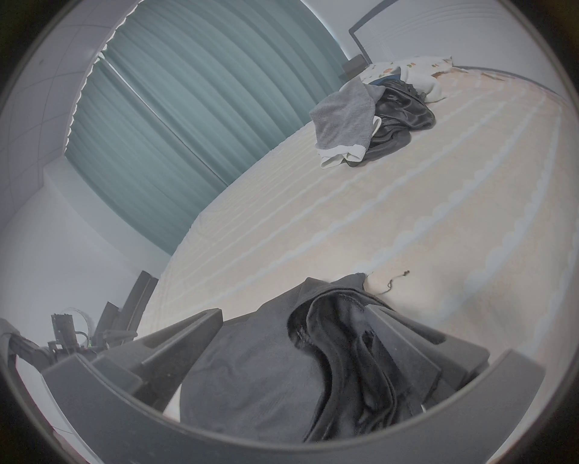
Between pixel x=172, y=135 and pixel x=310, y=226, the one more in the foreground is pixel x=310, y=226.
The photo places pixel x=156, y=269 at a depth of 1852 millimeters.
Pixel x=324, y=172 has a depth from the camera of 344 millimeters.
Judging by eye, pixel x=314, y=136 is 613 millimeters from the camera.
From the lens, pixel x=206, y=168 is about 1460 millimeters away.
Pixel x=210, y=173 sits 1498 millimeters from the camera.
